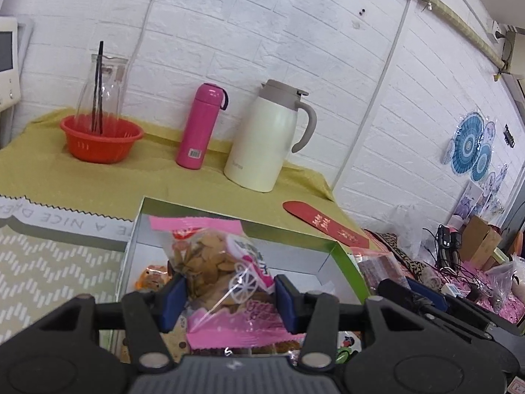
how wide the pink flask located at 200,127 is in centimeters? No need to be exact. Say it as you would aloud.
Six centimetres
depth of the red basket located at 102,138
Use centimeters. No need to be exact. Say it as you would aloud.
Forty-five centimetres
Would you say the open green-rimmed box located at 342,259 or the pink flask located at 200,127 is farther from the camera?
The pink flask
